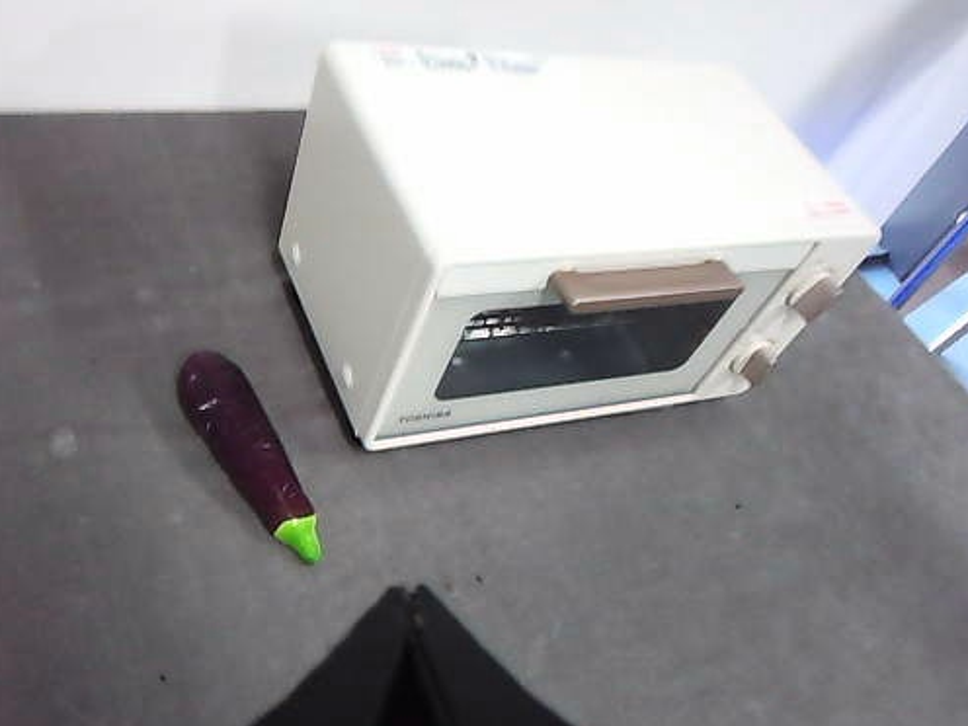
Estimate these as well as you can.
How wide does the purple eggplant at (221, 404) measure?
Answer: 0.038 m.
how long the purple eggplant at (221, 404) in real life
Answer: 0.162 m.
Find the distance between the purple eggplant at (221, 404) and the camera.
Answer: 0.581 m.
